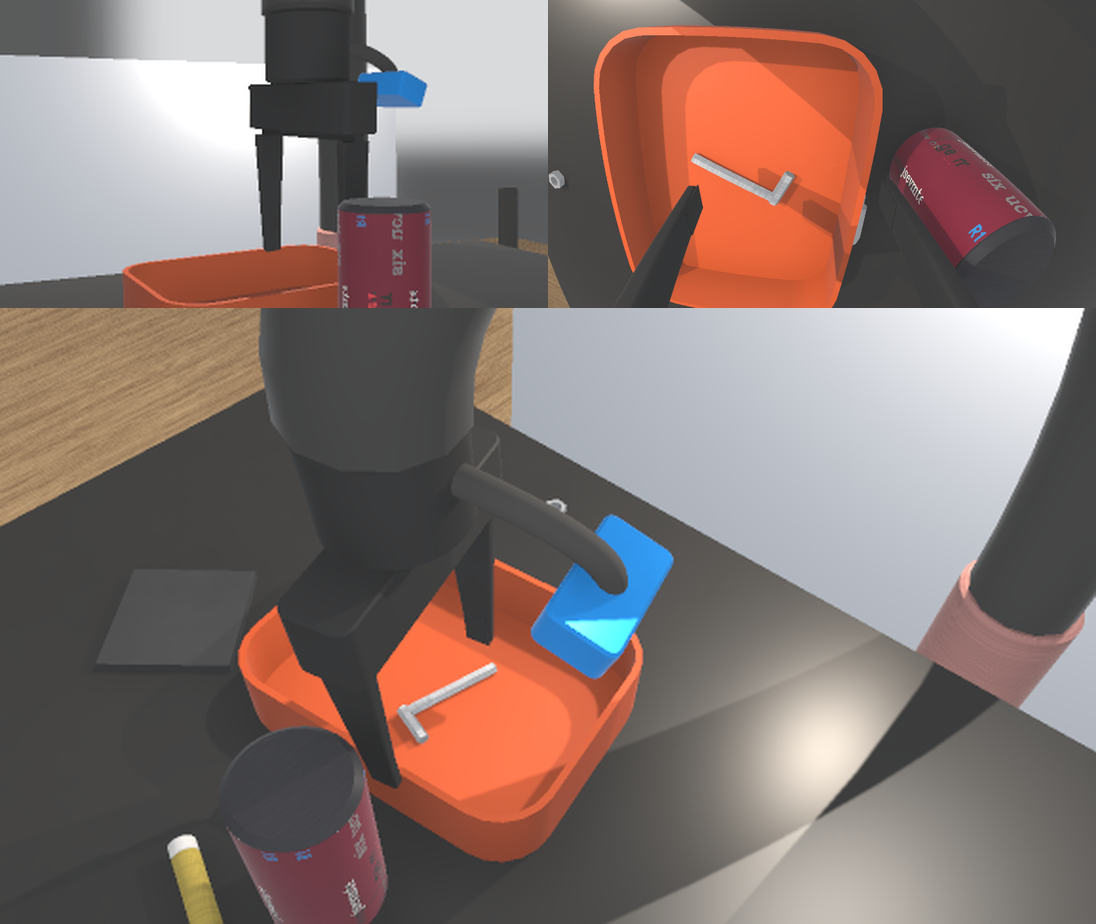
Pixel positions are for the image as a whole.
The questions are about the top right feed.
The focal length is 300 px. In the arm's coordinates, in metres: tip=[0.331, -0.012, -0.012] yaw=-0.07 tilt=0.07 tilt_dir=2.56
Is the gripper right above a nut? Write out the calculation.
Nut: at (556, 179)
Where the gripper would land: (793, 154)
Error right in the picture ≈ -0.238 m
Error up in the picture ≈ -0.030 m
Picture right, in the arm's axes = (cos(yaw), sin(yaw)) = (cos(-0.07), sin(-0.07)) = (0.998, -0.070)
Picture up, in the arm's axes = (-sin(yaw), cos(yaw)) = (0.070, 0.998)
Move = error right × picture right + error up × picture up = -0.238 × (0.998, -0.070) + (-0.030) × (0.070, 0.998) = (-0.240, -0.013) m
Goal = tip + move = (0.331, -0.012) + (-0.240, -0.013) = (0.091, -0.025) m
Length of the move = √((-0.240)² + (-0.013)²) = 0.240 m
Lined up (within 0.02 m)? 0.240 ≥ 0.02, so no
